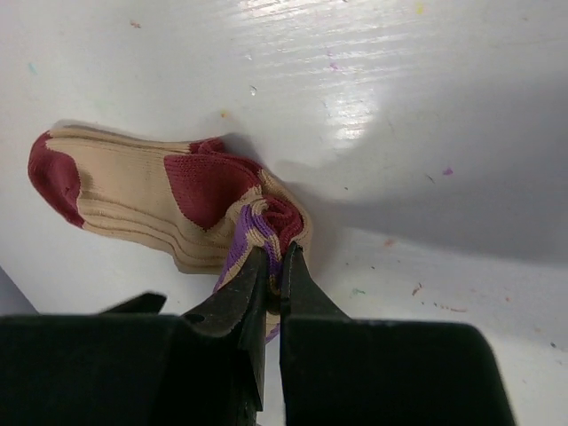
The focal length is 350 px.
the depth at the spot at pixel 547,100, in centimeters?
10 cm
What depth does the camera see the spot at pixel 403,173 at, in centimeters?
13 cm
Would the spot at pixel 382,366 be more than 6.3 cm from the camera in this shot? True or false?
false
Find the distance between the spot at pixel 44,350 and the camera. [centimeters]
3 cm
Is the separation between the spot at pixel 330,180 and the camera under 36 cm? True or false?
true
